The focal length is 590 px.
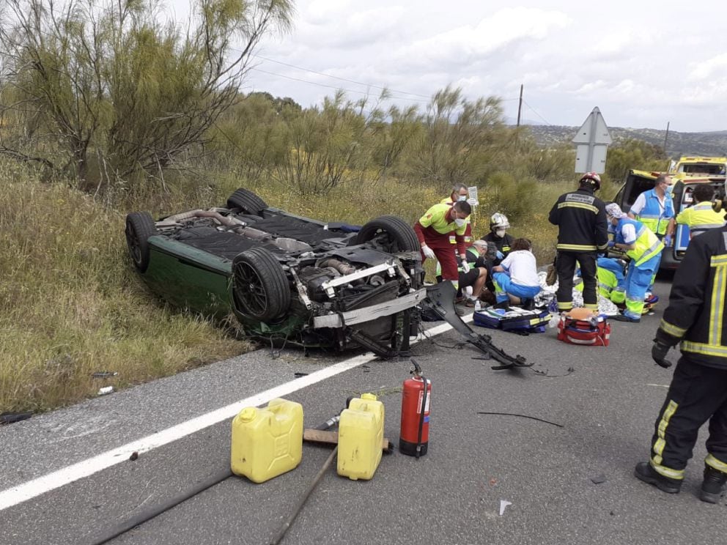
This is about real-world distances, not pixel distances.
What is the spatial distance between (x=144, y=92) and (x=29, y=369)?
474 cm

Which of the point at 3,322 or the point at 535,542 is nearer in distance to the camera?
the point at 535,542

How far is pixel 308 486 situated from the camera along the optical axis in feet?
9.99

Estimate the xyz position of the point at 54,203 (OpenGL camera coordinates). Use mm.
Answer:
(-3414, 766, -6583)

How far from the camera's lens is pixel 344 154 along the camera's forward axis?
12054mm

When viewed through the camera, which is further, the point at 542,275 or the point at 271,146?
the point at 271,146

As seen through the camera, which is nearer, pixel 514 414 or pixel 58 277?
pixel 514 414

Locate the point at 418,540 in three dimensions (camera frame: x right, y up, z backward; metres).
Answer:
(0.25, -1.21, -2.66)

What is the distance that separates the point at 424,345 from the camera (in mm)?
5703

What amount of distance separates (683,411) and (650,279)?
14.6 ft

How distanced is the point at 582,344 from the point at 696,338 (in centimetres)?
309

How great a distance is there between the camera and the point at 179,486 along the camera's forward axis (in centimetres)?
299

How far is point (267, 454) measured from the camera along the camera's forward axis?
305 cm

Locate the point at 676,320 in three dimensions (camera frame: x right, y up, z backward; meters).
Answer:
(1.66, -0.25, -3.10)

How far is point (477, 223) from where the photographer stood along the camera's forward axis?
13346 mm

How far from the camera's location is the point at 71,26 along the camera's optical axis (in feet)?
24.4

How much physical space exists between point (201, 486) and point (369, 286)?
2591 millimetres

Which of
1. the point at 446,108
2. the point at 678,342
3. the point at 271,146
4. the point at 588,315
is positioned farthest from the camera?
the point at 446,108

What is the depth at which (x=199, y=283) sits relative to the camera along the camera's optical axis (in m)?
5.65

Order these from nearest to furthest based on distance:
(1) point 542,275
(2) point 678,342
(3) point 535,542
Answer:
(3) point 535,542 < (2) point 678,342 < (1) point 542,275

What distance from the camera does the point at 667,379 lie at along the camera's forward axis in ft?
16.8

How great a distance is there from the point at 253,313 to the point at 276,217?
263cm

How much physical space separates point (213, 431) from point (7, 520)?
115 cm
